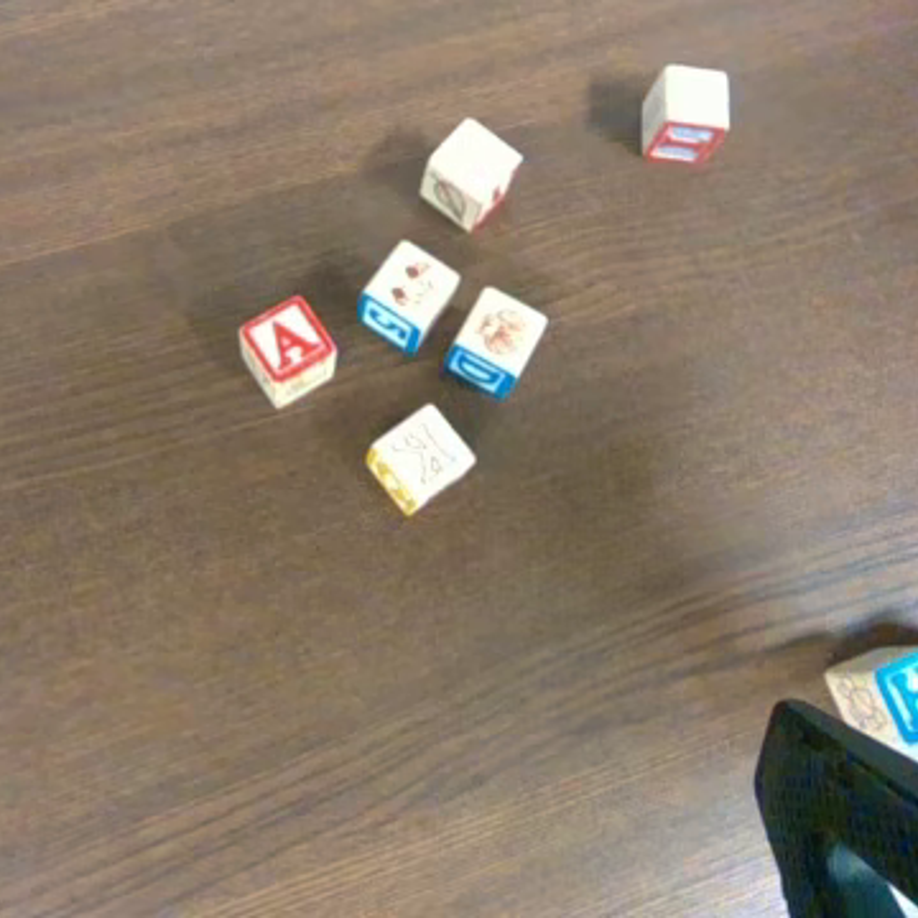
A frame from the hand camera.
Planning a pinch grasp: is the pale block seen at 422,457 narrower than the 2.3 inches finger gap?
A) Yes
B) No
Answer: A) Yes
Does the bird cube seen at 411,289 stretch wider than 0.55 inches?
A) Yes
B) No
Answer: A) Yes
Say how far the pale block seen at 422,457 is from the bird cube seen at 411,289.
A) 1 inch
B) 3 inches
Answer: B) 3 inches
